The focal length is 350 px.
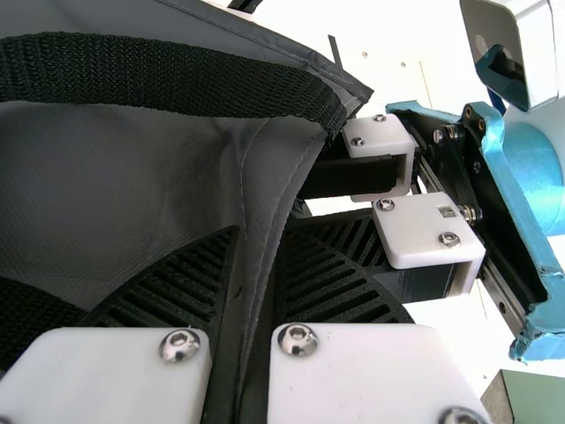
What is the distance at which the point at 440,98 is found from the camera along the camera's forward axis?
29.51 inches

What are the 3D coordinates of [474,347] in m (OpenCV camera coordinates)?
(0.373, 0.274, 0.662)

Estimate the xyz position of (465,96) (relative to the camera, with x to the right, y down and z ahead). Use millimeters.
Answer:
(381, -228, 710)

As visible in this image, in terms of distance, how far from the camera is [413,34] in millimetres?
633

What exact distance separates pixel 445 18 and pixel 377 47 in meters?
0.121

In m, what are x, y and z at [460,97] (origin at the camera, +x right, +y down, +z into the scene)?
(0.374, -0.229, 0.718)

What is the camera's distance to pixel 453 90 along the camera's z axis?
72.6 centimetres

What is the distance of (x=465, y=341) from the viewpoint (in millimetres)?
645

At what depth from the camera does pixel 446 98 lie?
0.740 m

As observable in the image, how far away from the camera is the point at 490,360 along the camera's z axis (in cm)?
69.4

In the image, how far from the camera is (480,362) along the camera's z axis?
66.6 centimetres

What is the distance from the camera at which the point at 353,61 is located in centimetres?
59.5

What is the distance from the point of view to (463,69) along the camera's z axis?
0.708m
